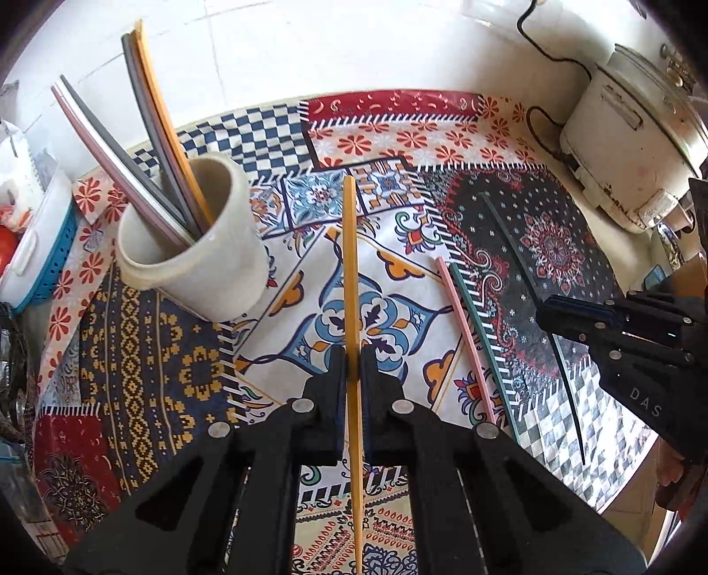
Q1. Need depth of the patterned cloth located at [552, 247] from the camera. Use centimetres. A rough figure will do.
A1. It's 25 cm away.

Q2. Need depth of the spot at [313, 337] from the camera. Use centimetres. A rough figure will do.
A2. It's 19 cm away.

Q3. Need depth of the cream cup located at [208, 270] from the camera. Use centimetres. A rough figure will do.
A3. It's 13 cm away.

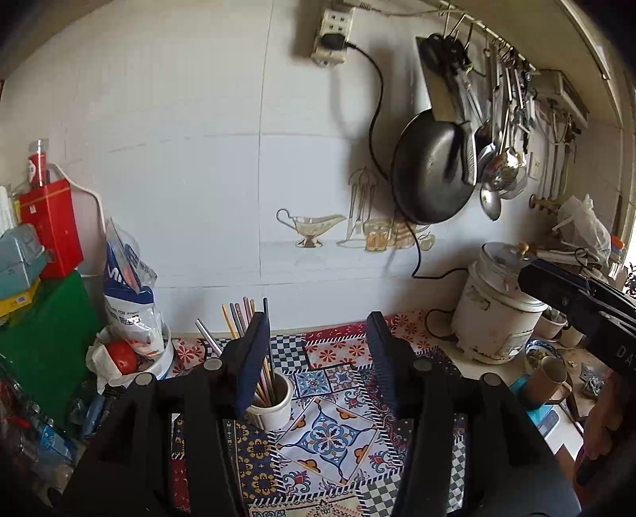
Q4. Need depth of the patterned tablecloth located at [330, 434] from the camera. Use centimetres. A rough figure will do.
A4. It's 36 cm away.

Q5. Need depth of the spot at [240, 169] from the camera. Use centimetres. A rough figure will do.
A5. It's 39 cm away.

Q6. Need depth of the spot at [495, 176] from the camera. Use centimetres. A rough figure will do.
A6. It's 42 cm away.

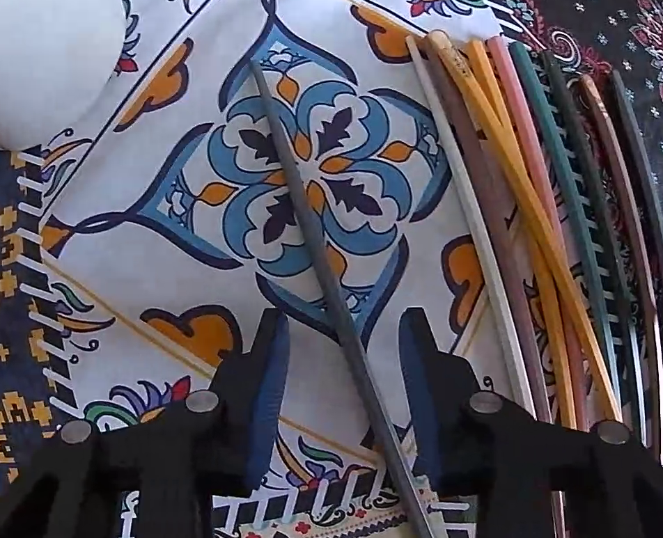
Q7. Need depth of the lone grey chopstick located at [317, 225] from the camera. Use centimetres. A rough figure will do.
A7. It's 13 cm away.

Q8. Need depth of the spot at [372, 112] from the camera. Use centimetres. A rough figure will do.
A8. It's 14 cm away.

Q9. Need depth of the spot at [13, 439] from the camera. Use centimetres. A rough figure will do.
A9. It's 12 cm away.

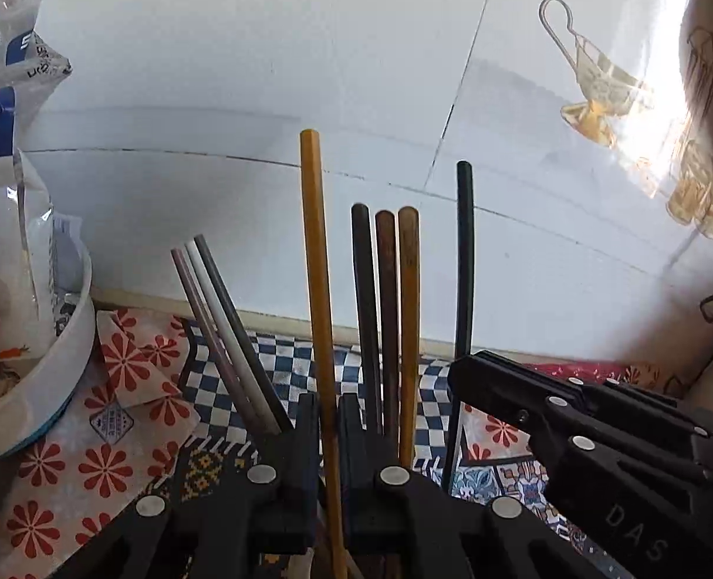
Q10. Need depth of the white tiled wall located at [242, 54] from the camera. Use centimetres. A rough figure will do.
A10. It's 16 cm away.

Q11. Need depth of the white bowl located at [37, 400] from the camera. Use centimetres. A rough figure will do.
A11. It's 13 cm away.

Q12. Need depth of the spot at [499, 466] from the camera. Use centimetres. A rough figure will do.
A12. It's 27 cm away.

